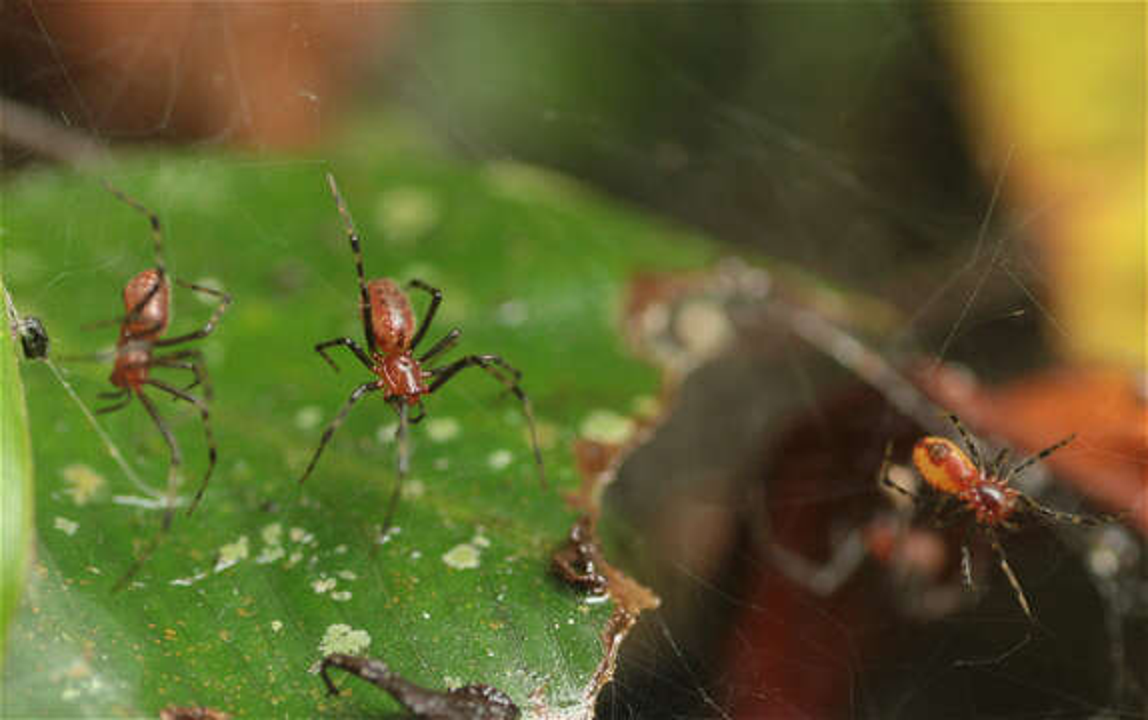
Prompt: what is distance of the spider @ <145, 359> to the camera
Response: 5.4cm.

